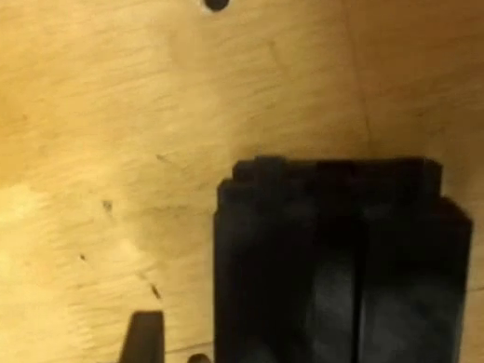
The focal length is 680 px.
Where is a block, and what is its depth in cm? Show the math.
Pixel: (268, 313)
Edge pixels: (214, 323), (462, 326)
Apparent size = √((462 − 214)² + (326 − 323)²) = 248 px
Real size ≈ 7.0 cm
Distance from the camera = focal length × real size / apparent size = 680 × 7.0 / 248 = 19.2 cm
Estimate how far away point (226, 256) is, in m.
0.196
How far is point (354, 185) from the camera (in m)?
0.196
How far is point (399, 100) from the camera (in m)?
0.228
